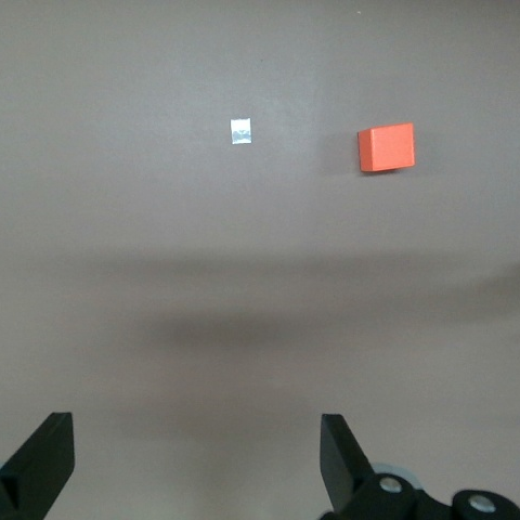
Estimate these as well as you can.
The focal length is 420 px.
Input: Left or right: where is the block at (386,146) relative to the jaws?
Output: right
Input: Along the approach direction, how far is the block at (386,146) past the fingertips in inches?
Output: 13.2
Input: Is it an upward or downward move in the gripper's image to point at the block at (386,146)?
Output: up
